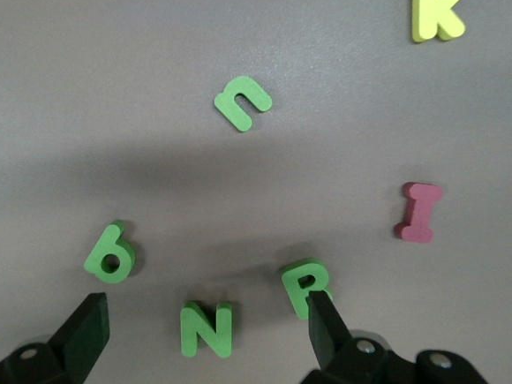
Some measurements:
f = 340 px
Question: If I'm looking through this camera, how far away is the small green letter at pixel (x=306, y=275)? Round it.
Answer: 8 in

Question: right of the claw: the small green letter at pixel (x=306, y=275)?
Answer: yep

